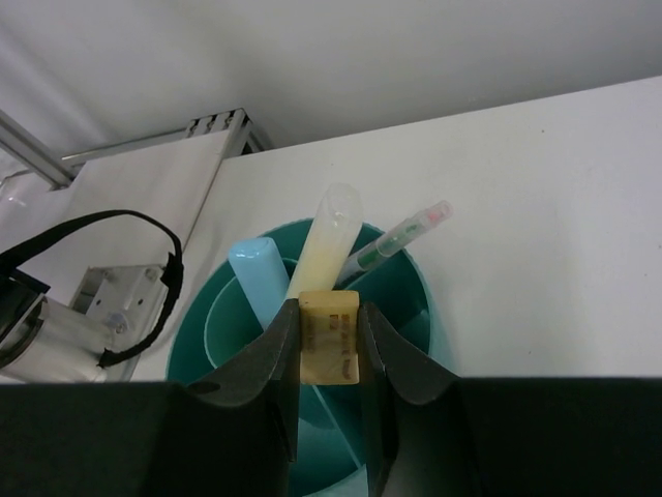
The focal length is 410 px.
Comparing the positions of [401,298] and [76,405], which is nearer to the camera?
[76,405]

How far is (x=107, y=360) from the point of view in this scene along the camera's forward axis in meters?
0.35

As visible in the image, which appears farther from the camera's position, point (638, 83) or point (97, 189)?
point (97, 189)

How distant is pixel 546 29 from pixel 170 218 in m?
0.44

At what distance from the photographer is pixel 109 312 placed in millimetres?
389

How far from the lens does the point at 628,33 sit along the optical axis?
39.0 centimetres

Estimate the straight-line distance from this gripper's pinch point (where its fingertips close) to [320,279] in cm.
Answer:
1.6

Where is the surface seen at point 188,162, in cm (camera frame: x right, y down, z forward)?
(-18.9, -11.5, 51.2)

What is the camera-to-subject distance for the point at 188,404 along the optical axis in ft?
0.13

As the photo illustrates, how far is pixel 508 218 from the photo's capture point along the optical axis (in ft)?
1.01

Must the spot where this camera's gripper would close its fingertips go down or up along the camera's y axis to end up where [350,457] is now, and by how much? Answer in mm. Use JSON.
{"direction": "down", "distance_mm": 90}

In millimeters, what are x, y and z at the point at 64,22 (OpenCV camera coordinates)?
(-342, -288, 502)

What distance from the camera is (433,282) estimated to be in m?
0.30

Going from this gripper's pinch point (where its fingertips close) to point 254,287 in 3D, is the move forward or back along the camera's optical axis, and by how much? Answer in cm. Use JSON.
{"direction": "forward", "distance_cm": 4.2}

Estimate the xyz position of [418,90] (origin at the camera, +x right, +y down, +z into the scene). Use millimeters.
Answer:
(95, -195, 484)

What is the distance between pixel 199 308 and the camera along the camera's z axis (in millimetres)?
248

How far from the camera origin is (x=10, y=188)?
0.67 m

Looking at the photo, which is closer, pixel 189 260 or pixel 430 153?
pixel 430 153

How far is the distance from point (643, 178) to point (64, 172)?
71.6 centimetres

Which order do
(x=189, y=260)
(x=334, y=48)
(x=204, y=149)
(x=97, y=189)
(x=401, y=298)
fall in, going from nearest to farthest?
(x=401, y=298), (x=189, y=260), (x=334, y=48), (x=204, y=149), (x=97, y=189)

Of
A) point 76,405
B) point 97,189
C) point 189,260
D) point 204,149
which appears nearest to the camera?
point 76,405

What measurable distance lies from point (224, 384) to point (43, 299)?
0.32 metres

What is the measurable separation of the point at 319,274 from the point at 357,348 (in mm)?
35

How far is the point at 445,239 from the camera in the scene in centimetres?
31.7

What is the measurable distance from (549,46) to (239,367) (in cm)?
46.9

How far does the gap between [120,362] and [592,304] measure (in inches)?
14.76

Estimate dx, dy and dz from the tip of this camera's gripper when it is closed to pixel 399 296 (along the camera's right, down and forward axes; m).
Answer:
(0.036, 0.002, 0.075)
